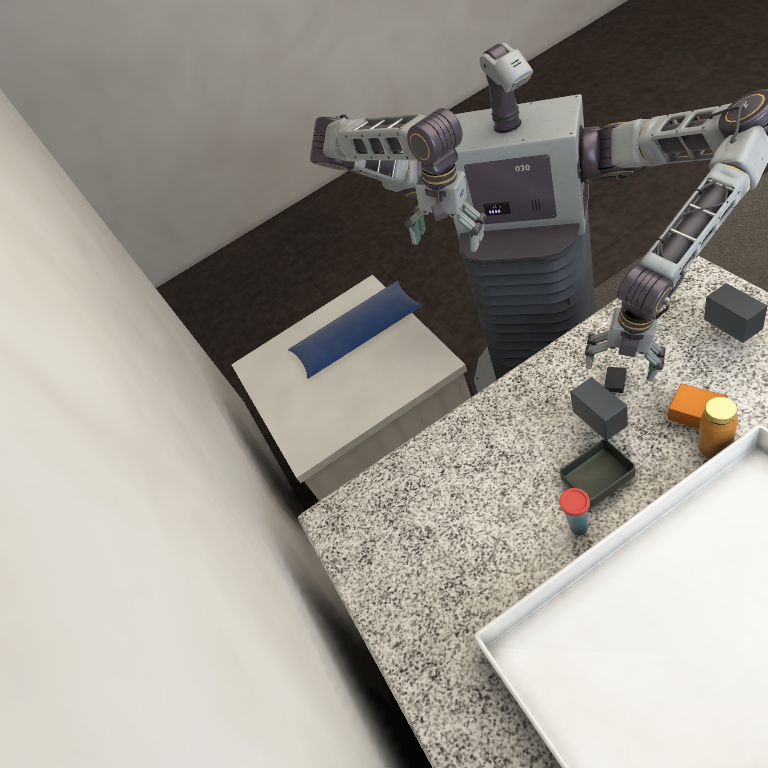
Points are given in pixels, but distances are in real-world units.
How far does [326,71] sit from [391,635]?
11.249 feet

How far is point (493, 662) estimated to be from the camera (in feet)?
3.393

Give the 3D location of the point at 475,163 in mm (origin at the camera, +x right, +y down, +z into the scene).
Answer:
(228, -551, 1573)

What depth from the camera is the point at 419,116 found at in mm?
1136

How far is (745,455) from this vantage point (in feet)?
3.881

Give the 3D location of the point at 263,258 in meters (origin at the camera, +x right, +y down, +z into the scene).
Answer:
(-0.726, -0.757, 3.797)

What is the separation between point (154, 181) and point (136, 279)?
1739 millimetres

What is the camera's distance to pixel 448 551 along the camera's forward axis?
1.261 metres

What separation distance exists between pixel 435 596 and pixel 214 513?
44.9 cm

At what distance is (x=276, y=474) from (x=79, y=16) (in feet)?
7.887

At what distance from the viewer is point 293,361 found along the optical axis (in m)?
2.131

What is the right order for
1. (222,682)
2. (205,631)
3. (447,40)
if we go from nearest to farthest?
1. (222,682)
2. (205,631)
3. (447,40)

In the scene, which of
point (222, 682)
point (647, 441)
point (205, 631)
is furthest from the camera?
point (647, 441)

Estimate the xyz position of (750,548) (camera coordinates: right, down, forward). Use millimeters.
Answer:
(628, 282, 1080)

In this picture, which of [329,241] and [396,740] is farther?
[329,241]

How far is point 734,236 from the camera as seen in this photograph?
108.56 inches

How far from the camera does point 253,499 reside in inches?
61.85

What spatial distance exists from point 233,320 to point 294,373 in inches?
60.75

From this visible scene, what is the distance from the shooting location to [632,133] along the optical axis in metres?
1.422

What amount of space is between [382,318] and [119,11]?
88.62 inches

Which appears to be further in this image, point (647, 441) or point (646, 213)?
point (646, 213)

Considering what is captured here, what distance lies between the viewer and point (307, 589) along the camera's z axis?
1.494m

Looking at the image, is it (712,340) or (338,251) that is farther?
(338,251)
